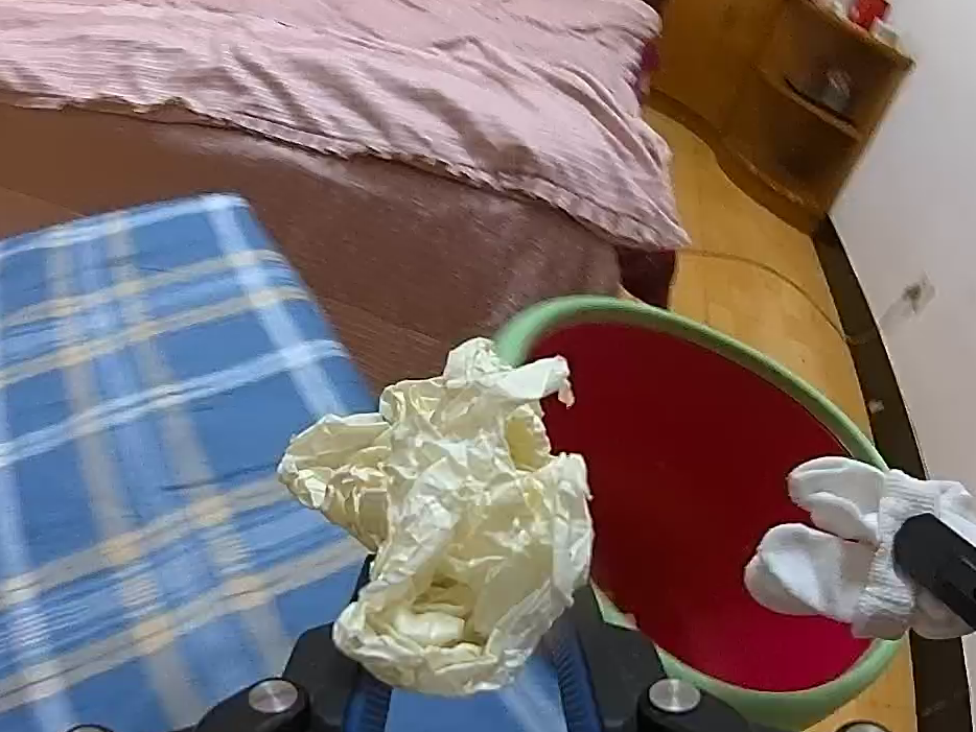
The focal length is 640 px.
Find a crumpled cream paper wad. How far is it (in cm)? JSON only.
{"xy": [450, 515], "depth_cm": 9.4}
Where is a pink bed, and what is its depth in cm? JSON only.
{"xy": [241, 34], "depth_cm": 72.2}
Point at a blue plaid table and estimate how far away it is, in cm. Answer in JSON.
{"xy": [74, 452], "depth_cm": 22.9}
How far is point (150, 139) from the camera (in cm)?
66.5
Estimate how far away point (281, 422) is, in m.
0.269
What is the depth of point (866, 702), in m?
0.866
